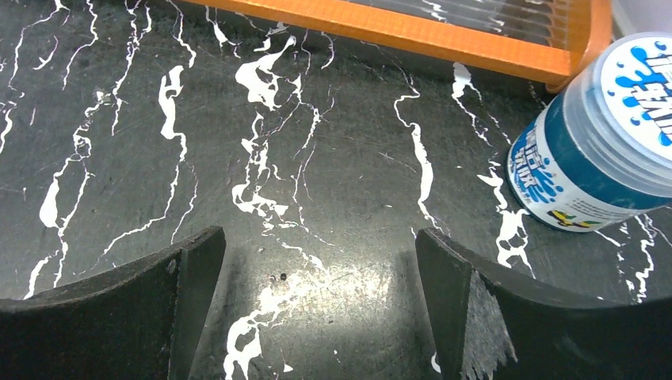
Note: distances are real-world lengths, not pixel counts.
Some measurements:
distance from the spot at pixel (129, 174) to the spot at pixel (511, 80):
232 mm
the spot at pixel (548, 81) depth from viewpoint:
194 mm
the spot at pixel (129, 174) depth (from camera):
184 mm
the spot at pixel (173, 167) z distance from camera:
186 mm
